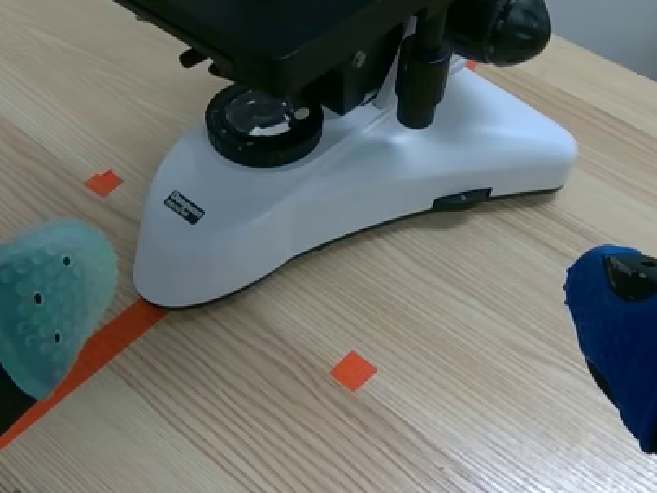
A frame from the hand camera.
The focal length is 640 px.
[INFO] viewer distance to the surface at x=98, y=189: 43.7 centimetres.
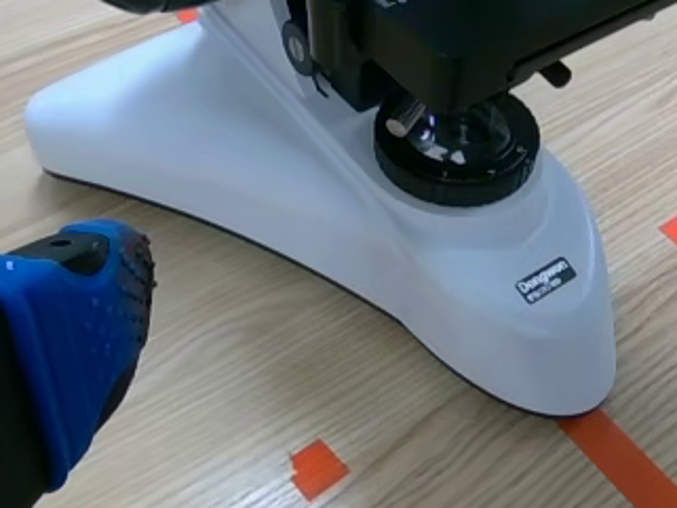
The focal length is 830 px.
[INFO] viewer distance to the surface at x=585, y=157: 43.5 centimetres.
